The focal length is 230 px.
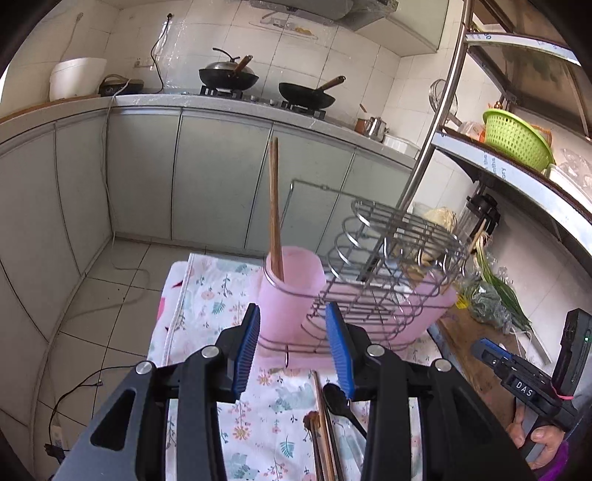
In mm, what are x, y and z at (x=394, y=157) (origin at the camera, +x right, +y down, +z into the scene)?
(517, -486, 1016)

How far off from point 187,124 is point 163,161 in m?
0.20

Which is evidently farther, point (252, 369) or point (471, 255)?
point (471, 255)

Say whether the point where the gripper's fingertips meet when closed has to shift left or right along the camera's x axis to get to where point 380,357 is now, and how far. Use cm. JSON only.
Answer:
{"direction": "right", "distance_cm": 3.2}

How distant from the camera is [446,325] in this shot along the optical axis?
1.403ft

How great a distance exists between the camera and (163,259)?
1046mm

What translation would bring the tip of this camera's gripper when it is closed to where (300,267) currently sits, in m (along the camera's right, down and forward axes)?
(0.007, -0.019, 0.103)

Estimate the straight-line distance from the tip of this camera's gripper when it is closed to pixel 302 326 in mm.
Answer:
155

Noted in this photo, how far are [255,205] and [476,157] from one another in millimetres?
932

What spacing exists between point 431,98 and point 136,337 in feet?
4.27

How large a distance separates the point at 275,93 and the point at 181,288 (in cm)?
139.0

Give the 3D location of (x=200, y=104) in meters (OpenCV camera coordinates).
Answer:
(-0.379, -0.601, 0.726)

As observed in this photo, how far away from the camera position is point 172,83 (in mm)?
1007

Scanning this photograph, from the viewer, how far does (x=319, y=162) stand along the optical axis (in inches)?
38.87

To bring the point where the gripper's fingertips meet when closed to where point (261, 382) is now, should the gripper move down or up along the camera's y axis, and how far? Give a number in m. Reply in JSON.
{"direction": "down", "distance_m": 0.142}

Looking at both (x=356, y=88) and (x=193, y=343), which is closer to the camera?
(x=193, y=343)

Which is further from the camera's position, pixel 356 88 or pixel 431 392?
pixel 356 88

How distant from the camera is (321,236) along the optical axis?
125.4 cm

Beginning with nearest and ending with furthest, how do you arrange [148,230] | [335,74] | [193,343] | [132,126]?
[193,343] → [132,126] → [148,230] → [335,74]

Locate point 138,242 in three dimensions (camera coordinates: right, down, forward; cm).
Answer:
(-87.6, -5.7, 106.8)

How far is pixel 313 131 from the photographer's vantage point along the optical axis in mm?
895

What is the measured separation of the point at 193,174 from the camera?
2.999 feet

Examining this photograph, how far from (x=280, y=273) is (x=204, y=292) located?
20.1cm

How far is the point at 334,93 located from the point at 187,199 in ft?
3.82

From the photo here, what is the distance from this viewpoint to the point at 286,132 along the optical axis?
88.1cm

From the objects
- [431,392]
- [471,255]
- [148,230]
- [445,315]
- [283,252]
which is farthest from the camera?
[148,230]

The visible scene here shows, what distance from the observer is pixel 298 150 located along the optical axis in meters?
0.94
